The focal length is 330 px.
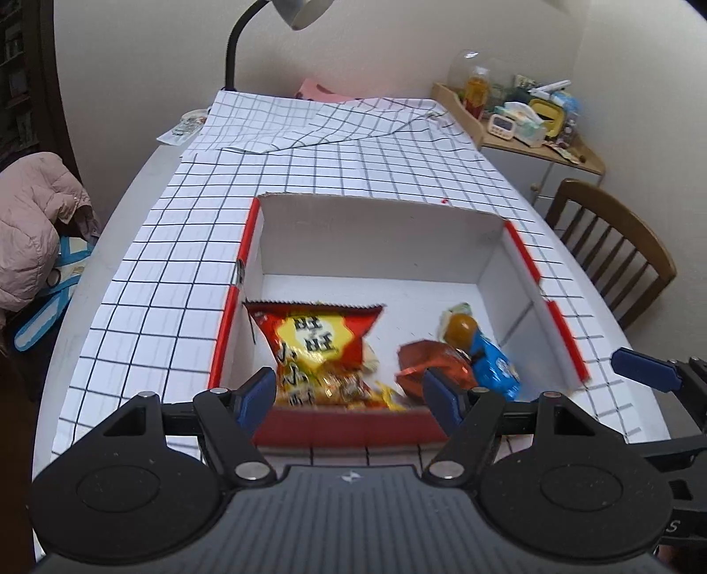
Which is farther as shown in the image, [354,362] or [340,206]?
[340,206]

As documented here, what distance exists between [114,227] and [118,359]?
25.1cm

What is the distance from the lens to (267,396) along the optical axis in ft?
0.383

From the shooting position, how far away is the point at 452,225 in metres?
0.348

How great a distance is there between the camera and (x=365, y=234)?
13.89 inches

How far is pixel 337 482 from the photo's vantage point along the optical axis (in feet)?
0.185

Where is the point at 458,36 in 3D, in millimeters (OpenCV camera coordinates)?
(345, -826, 782)

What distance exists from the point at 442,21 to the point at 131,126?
104.8 cm

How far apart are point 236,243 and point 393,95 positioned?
82.8 centimetres

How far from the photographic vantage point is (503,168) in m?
0.823

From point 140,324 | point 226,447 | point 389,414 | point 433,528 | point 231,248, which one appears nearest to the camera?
point 433,528

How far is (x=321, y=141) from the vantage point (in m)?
0.658

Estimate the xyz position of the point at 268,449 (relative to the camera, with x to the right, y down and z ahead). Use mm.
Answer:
(-69, 131, 251)

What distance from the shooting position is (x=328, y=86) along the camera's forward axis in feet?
2.898

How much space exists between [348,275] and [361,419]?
0.229 m

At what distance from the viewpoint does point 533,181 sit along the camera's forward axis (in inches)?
34.50

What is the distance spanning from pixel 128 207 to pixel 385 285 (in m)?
0.437

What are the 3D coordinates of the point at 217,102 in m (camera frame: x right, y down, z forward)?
(-0.332, -0.479, 0.678)

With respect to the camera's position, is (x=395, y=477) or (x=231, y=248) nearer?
(x=395, y=477)

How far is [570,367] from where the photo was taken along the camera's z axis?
229 mm

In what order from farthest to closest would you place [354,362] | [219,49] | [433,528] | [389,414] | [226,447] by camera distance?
[219,49] → [354,362] → [389,414] → [226,447] → [433,528]

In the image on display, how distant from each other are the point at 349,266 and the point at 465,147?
22.20 inches
